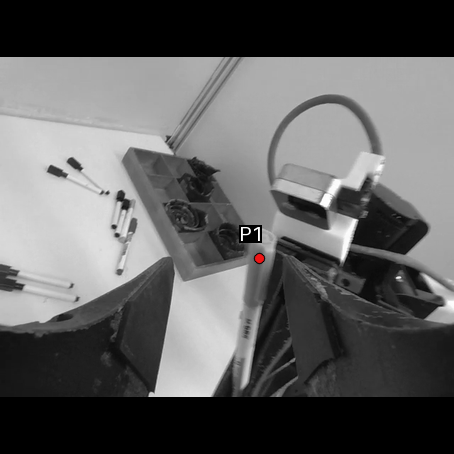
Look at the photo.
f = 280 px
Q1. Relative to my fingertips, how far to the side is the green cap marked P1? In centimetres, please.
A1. Right: 1.6 centimeters.

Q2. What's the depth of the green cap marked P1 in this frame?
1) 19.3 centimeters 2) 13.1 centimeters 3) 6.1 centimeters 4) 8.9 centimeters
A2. 2) 13.1 centimeters

